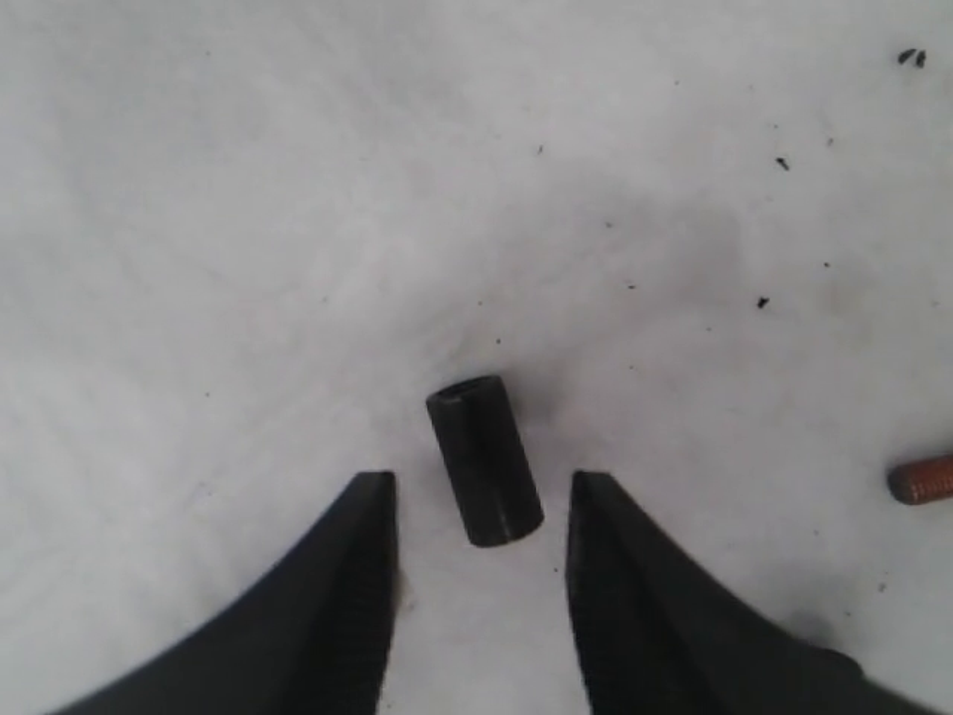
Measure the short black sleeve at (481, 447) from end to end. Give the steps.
Physical size ≈ 3.7 cm
Endpoints: (461, 383), (511, 542)
Size in the image = sqrt((511 - 461)^2 + (542 - 383)^2) = 167 px
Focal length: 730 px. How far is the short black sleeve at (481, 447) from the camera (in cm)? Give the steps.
Depth = focal length * physical size / size in the image = 730 * 3.7 / 167 = 16.2 cm
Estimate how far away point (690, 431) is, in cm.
18.2
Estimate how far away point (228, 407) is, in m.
0.167
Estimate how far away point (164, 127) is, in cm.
16.0
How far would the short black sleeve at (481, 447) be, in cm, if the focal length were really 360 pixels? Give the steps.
Depth = focal length * physical size / size in the image = 360 * 3.7 / 167 = 8.0 cm
